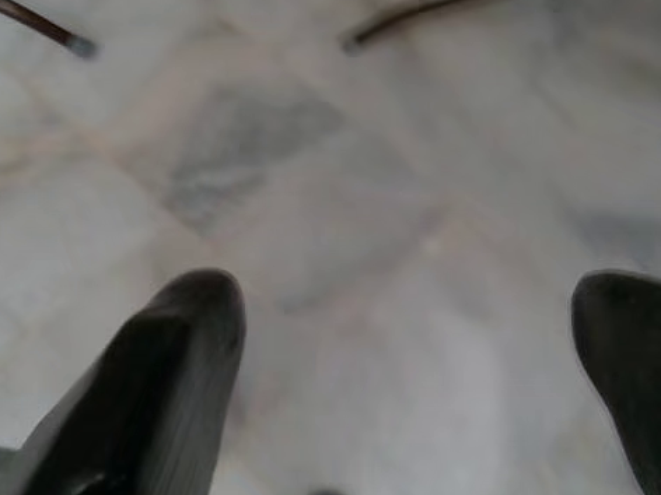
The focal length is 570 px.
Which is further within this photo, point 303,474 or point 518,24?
point 518,24

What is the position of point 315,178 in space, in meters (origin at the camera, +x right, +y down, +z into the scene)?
(-0.020, -0.093, 0.768)

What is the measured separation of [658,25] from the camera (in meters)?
0.837

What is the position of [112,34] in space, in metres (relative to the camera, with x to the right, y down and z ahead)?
(-0.324, -0.317, 0.841)

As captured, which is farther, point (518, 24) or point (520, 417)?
point (518, 24)

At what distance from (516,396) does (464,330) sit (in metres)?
0.094

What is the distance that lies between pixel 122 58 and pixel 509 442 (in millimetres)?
739

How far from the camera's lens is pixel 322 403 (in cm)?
66.0

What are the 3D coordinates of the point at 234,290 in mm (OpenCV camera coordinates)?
(-18, 8, 104)

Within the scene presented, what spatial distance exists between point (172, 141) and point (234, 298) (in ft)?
2.431

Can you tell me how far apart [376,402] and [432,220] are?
0.808 ft

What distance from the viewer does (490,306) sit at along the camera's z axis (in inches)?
27.11

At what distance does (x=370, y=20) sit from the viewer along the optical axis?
2.724 ft

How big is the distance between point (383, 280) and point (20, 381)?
46.1cm

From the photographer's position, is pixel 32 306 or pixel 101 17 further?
pixel 101 17

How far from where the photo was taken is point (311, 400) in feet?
2.169

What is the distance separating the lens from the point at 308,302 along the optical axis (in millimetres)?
694

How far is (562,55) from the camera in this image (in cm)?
82.8

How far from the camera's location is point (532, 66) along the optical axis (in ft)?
2.704

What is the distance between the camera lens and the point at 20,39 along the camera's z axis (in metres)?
0.847

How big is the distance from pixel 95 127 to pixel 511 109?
59.6cm
